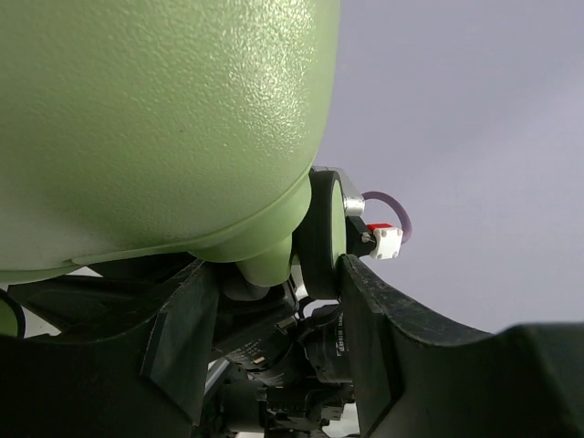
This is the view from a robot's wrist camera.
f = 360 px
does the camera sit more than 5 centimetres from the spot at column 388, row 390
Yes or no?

yes

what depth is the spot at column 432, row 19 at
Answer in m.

It's about 0.599 metres away.

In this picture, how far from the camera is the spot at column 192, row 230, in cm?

It's about 9.2 centimetres away.

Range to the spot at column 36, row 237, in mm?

The depth is 86 millimetres.

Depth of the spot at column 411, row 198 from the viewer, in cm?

I'd say 64.2 centimetres.

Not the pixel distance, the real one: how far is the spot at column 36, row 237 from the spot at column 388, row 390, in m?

Roughly 0.090 metres.

